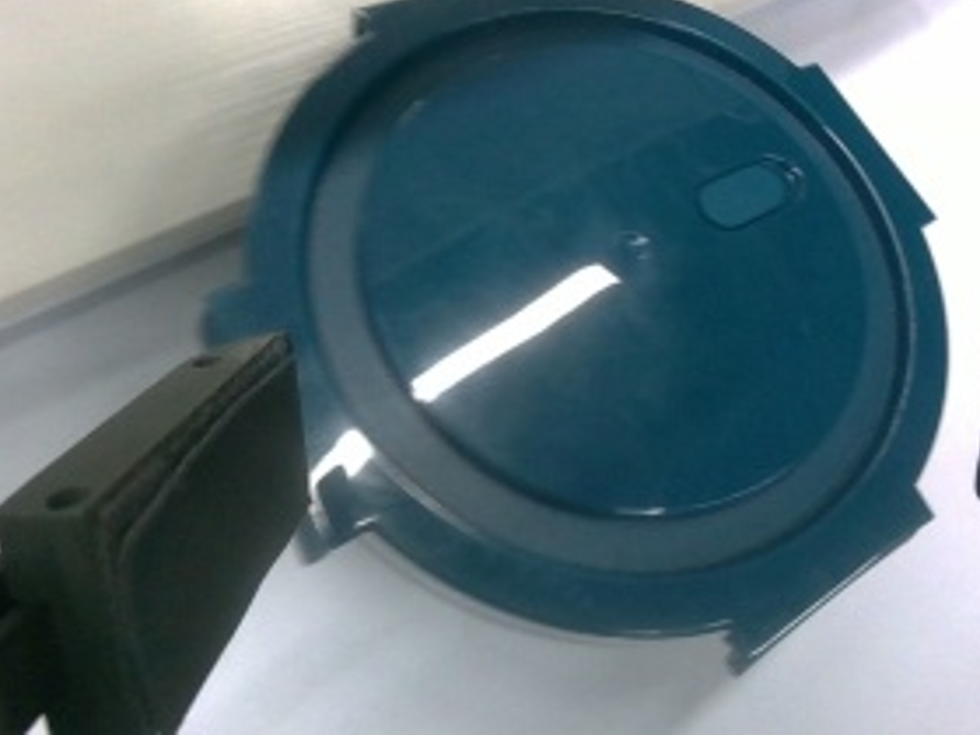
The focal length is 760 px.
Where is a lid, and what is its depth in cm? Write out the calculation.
Location: (589, 267)
Opposite edges: (265, 178), (930, 437)
Size in pixels = √((930 − 265)² + (437 − 178)²) = 714 px
Physical size ≈ 14.3 cm
Depth = focal length × physical size ÷ size in pixels = 760 × 14.3 ÷ 714 = 15.2 cm
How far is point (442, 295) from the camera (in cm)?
14.3
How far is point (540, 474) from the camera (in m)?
0.134
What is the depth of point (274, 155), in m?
0.146
